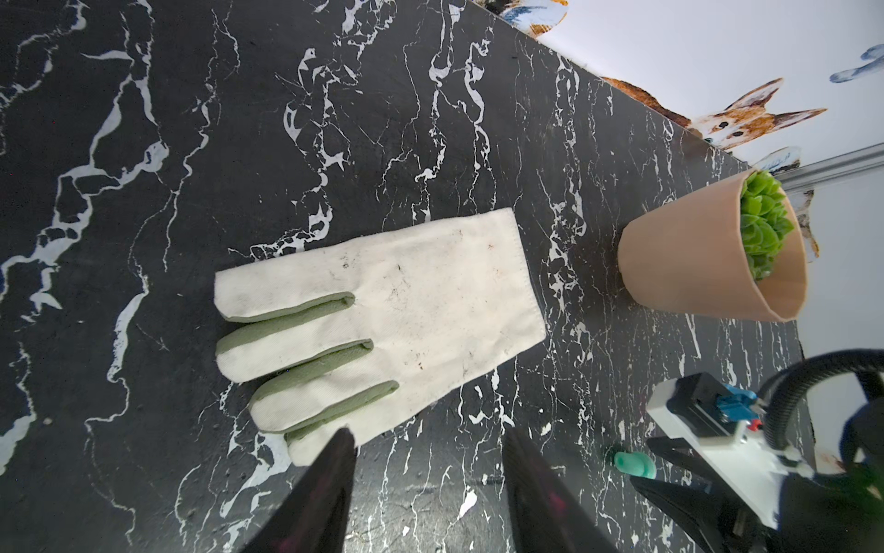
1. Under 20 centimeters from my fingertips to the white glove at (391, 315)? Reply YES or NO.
YES
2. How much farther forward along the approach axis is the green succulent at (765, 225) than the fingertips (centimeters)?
That'd be 20.1 centimeters.
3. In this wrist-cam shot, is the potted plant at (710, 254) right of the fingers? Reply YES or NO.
YES
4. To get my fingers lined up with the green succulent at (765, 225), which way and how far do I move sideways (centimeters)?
Approximately 30.0 centimeters right.
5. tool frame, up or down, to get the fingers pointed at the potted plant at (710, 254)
Move the gripper down.
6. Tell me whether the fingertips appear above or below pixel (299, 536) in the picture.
The fingertips appear above pixel (299, 536) in the picture.
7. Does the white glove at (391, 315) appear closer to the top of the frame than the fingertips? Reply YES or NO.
YES.
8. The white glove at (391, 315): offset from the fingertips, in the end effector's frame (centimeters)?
It's 3.2 centimeters left, 4.9 centimeters down and 13.6 centimeters forward.
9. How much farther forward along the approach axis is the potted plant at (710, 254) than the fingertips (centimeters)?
Roughly 19.2 centimeters.
